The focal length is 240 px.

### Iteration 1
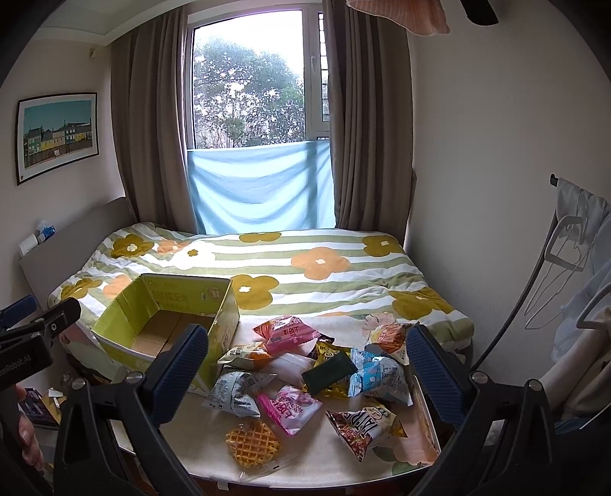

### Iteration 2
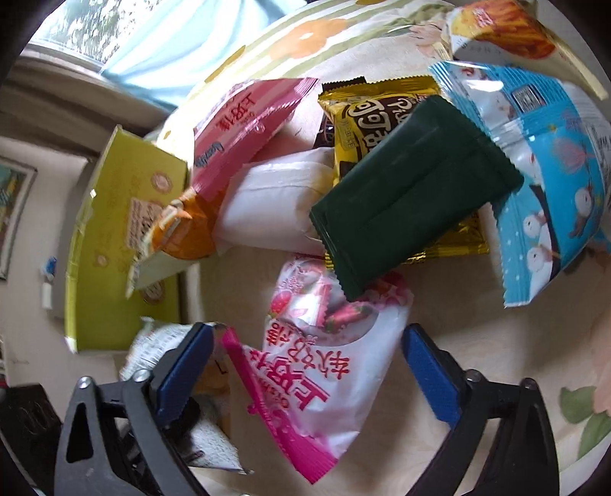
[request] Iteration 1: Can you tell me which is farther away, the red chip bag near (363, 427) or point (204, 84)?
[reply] It would be point (204, 84).
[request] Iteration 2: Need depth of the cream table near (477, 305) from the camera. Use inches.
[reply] The cream table near (477, 305) sits about 3.7 inches away.
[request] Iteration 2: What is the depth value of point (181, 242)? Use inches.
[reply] The depth is 5.3 inches.
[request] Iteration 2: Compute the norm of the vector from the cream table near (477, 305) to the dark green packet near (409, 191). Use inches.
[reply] ~2.8 inches
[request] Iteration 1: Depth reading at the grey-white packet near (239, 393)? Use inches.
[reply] I'd say 13.6 inches.
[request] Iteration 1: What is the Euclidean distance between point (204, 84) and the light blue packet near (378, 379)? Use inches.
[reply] The distance is about 77.3 inches.
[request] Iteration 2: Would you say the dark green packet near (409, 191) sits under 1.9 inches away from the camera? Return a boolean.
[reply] false
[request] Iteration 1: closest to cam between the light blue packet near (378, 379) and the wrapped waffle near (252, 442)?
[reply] The wrapped waffle is in front.
